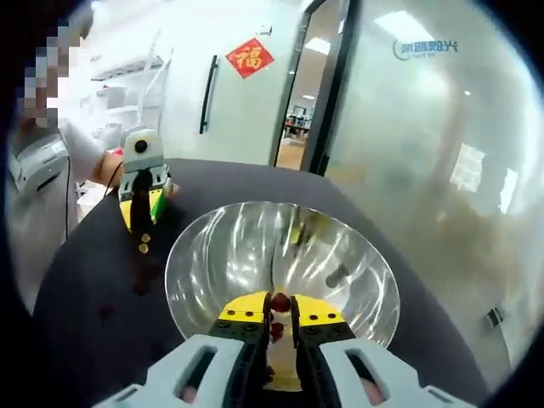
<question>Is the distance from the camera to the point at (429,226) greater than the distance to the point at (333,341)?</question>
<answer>yes</answer>
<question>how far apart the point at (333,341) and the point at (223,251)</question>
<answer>roughly 14.9 cm</answer>
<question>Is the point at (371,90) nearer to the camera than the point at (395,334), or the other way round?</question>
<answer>the point at (395,334)</answer>
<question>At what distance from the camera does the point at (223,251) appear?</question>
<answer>roughly 18.1 cm</answer>
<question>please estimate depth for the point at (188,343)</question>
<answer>roughly 4.7 cm</answer>
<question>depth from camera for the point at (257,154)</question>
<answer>roughly 170.3 cm</answer>
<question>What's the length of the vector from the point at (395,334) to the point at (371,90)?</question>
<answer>roughly 65.2 cm</answer>
